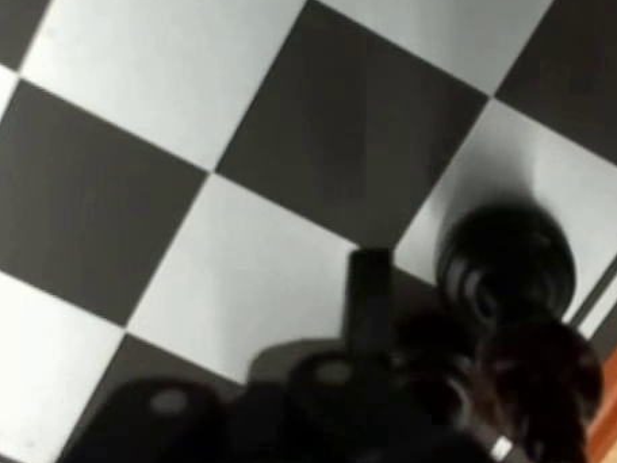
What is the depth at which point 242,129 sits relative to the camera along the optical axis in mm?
192

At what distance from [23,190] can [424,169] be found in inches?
3.08

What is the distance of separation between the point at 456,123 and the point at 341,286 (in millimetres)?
41

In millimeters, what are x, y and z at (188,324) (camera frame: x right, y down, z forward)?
(-24, 19, 209)

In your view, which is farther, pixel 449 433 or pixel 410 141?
pixel 410 141

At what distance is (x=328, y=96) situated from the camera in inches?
7.39

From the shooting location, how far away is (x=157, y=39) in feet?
0.612

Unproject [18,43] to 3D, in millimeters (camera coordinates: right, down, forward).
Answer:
(-53, -35, 189)

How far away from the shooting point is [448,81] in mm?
185

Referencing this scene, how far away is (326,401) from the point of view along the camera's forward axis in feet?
0.382

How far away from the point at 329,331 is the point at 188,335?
2.9cm

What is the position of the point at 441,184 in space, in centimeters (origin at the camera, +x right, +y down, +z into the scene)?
(2.6, -0.9, 19.3)

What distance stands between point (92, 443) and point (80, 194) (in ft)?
0.321

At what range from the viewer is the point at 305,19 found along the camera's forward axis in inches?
7.19

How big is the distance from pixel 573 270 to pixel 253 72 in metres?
0.073

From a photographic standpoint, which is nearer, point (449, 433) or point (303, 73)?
point (449, 433)

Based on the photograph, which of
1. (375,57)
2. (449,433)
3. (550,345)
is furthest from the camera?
(375,57)

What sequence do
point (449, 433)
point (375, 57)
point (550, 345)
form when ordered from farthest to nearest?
point (375, 57), point (550, 345), point (449, 433)

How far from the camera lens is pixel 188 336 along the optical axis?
0.211 metres

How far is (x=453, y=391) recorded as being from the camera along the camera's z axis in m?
0.192

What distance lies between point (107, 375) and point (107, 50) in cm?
7.0

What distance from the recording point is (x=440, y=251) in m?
0.198
